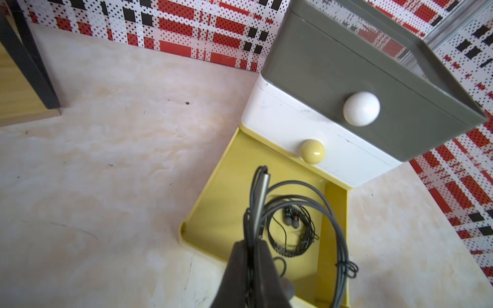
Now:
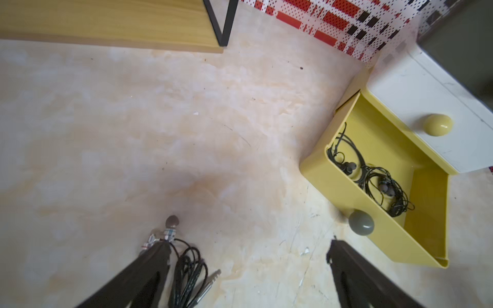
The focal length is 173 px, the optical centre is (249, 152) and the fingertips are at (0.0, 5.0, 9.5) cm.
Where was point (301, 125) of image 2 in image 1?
[185, 177]
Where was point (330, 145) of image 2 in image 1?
[186, 218]
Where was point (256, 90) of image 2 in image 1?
[116, 151]
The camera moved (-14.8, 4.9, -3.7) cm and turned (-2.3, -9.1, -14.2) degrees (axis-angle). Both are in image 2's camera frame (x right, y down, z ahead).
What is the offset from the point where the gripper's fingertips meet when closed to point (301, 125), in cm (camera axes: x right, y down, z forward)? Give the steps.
Match in image 1: (185, 177)
Lens distortion: small
Without the rotation = (185, 177) rotated by (2.3, 9.1, 14.2) degrees = (212, 157)
Parallax in x = 212 - 301 = -89 px
Pixels from centre = 212 - 249 = -37 px
Depth = (focal length * move right - pixels from centre * move ahead) / parallax = (173 * (-14.8) - (-37) * (-3.7)) / (-89) = (-2560.4 - 136.9) / (-89) = -2697.3 / (-89) = 30.3 cm
Right of the camera ≈ 9.2 cm
Down from the camera ≈ -4.4 cm
From the fingertips = (right, down, depth) - fingertips = (9.2, -4.4, 30.3) - (0.0, 5.0, 9.5) = (9.2, -9.4, 20.8) cm
If I closed now, would that point be between the fingertips? no
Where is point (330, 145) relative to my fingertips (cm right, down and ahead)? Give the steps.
Match in image 1: (186, 218)
Lens distortion: small
Without the rotation = (186, 218) rotated by (2.3, 9.1, 14.2) degrees = (204, 194)
Parallax in x = 204 - 330 = -126 px
Pixels from centre = 204 - 249 = -45 px
Depth = (focal length * move right - pixels from centre * move ahead) / parallax = (173 * (-14.8) - (-45) * (-3.7)) / (-126) = (-2560.4 - 166.5) / (-126) = -2726.9 / (-126) = 21.6 cm
Right of the camera = (x - centre x) * depth / focal length = (330 - 249) * 21.6 / 173 = 10.1 cm
Down from the camera = (y - centre y) * depth / focal length = (145 - 152) * 21.6 / 173 = -0.9 cm
From the fingertips = (right, down, depth) - fingertips = (10.1, -0.9, 21.6) - (0.0, 5.0, 9.5) = (10.1, -5.9, 12.1) cm
If I closed now, would that point be between the fingertips? no
